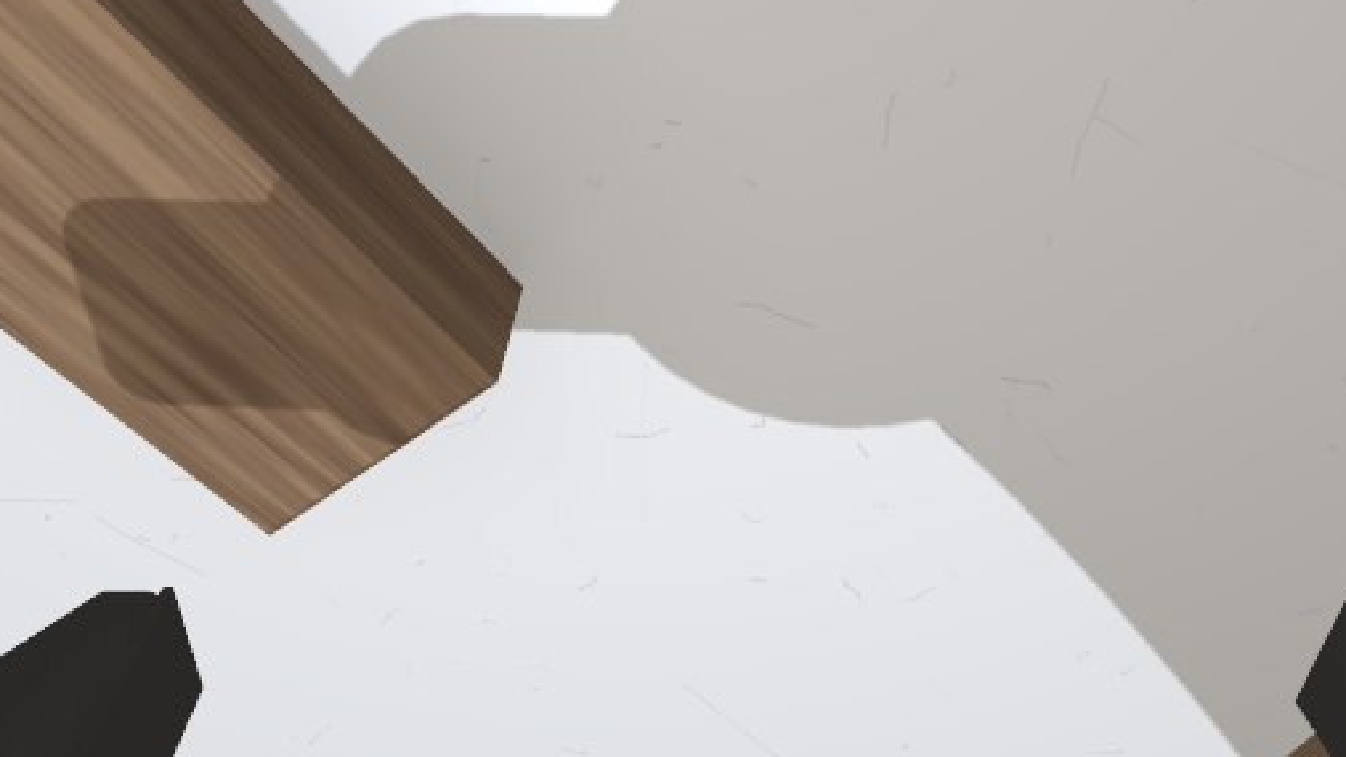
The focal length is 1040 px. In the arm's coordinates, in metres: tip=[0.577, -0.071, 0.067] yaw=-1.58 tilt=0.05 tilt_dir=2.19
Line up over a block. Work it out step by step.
Block: pixel (168, 208)
Where the gripper would land: (727, 282)
Offset right in the picture ≈ -0.060 m
Offset up in the picture ≈ 0.021 m
Picture right, in the arm's axes = (cos(yaw), sin(yaw)) = (cos(-1.58), sin(-1.58)) = (-0.009, -1.000)
Picture up, in the arm's axes = (-sin(yaw), cos(yaw)) = (1.000, -0.009)
Move = offset right × picture right + offset up × picture up = -0.060 × (-0.009, -1.000) + 0.021 × (1.000, -0.009) = (0.022, 0.060) m
New position = tip + move = (0.577, -0.071) + (0.022, 0.060) = (0.599, -0.011) m
Length of the move = √(0.022² + 0.060²) = 0.064 m
Lined up before the move (within 0.02 m)? 0.064 ≥ 0.02, so no
